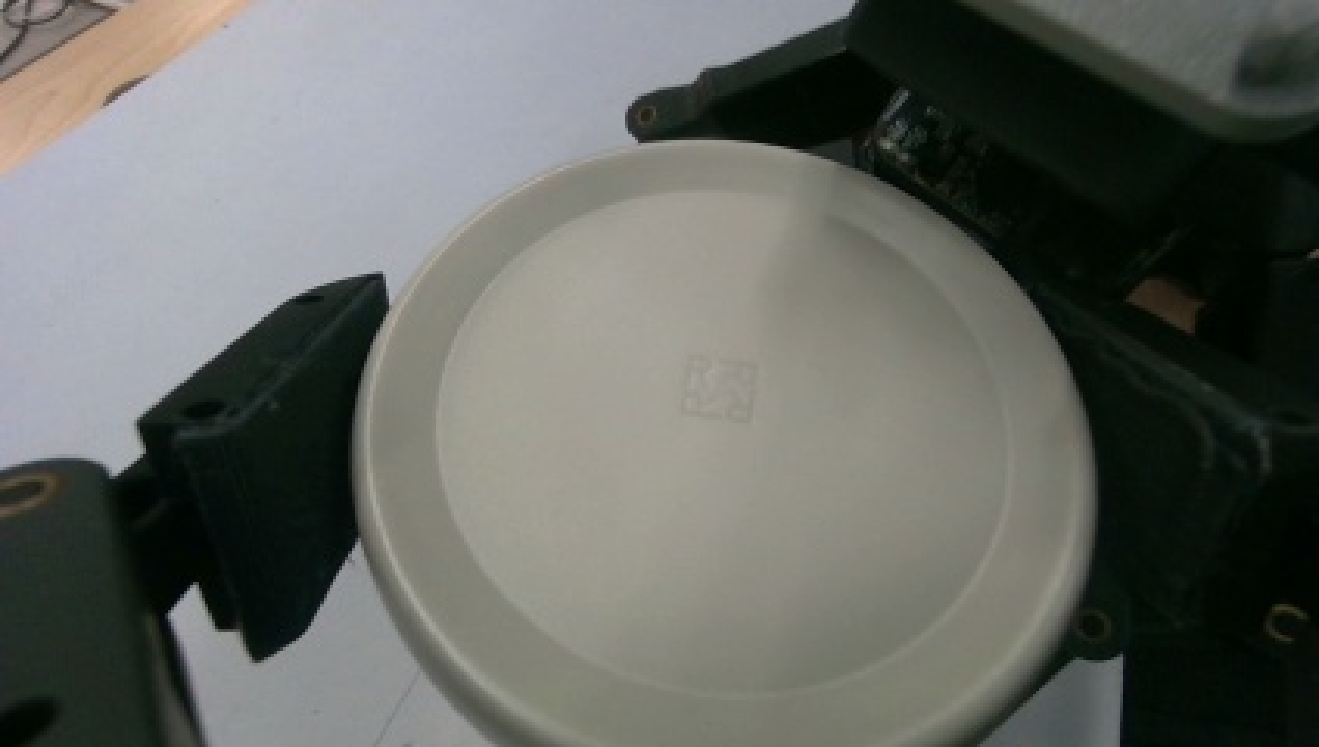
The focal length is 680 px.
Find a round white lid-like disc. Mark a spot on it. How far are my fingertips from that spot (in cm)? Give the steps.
Where the fingertips would meet: pixel (689, 344), depth: about 10.8 cm
Round white lid-like disc: pixel (726, 474), depth: about 7.1 cm
Ahead = object depth - fingertip depth = 7.1 - 10.8 = -3.7 cm
Right of the fingertips: about 0.2 cm
Down from the fingertips: about 1.5 cm
Straight-line distance = sqrt(ahead^2 + right^2 + down^2) = sqrt((-3.7)^2 + 0.2^2 + 1.5^2) = 4.0 cm
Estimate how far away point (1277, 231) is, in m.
0.09
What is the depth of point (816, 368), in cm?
7.6
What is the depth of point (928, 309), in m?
0.08
